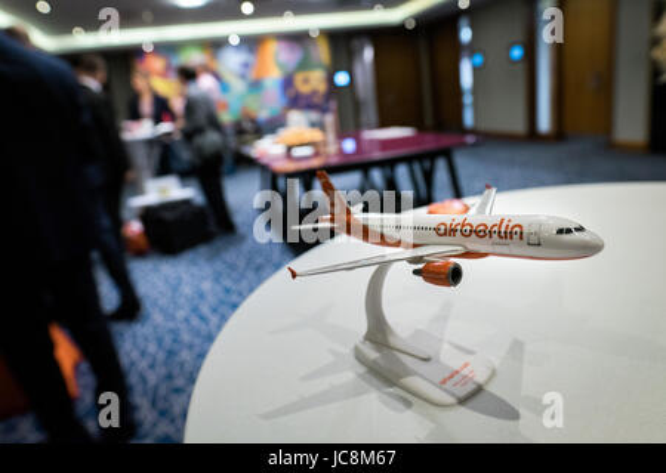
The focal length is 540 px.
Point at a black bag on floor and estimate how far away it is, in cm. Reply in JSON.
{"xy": [176, 226], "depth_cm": 295.3}
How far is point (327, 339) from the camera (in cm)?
75.2
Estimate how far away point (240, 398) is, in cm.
65.6
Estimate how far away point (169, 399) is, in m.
1.564
